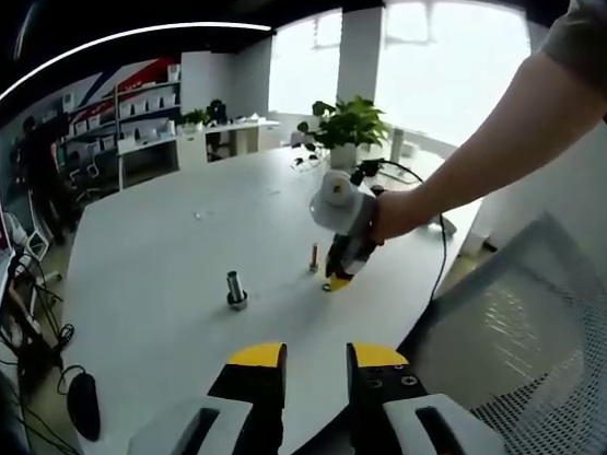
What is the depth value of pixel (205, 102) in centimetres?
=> 483 centimetres or so.
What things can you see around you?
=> I can see a white table, small metal parts, a hand-held device, a person's arm, a leafy plant, a mesh chair back, cables, shelves and windows.
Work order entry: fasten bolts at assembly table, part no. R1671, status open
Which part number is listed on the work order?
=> The part number listed is R1671.
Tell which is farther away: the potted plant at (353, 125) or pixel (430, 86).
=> Pixel (430, 86) lies farther out.
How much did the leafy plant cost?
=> I can't tell from the image.
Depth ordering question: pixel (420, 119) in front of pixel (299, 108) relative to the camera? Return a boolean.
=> true
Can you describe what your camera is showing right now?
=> A person's arm reaches over a white table holding a gripper-like device near some small metal parts, in a bright office with shelves and greenery behind.
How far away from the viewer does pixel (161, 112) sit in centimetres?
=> Estimated at 422 centimetres.
